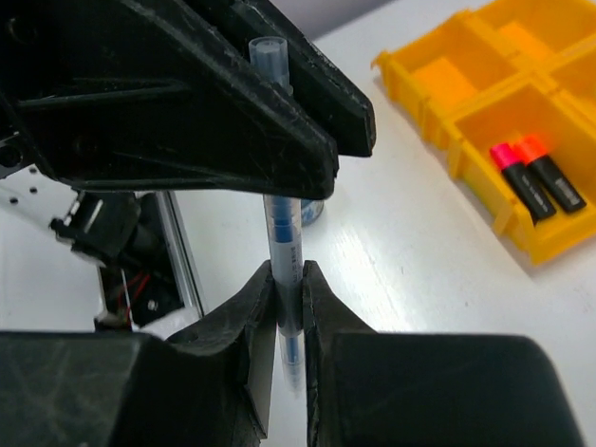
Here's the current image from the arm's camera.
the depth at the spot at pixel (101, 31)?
8.7 centimeters.
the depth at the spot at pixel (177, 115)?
9.2 centimeters.
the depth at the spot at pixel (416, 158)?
49.4 centimeters.
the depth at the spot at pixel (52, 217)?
38.6 centimeters.
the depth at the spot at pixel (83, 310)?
52.6 centimeters.
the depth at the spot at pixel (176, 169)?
10.5 centimeters.
